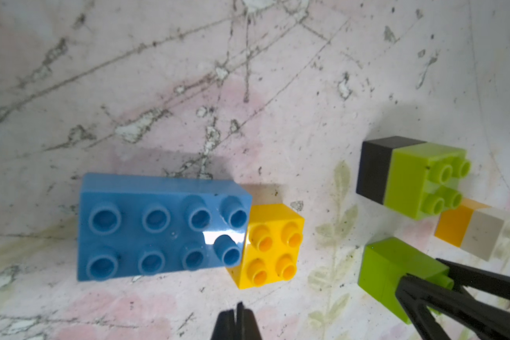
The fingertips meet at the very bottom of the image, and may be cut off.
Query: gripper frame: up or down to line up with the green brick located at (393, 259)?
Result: Down.
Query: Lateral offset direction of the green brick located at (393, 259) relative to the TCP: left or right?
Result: Right.
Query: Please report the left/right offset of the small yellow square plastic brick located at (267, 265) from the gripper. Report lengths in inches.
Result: Right 0.6 inches.
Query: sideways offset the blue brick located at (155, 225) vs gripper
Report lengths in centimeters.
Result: Left 2.8 centimeters.
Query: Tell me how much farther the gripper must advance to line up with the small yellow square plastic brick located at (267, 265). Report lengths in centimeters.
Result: Approximately 3.0 centimeters.
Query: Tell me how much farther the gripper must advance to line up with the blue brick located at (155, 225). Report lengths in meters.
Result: Approximately 0.014 meters.
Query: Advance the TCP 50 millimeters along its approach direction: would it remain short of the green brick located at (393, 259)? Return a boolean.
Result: True
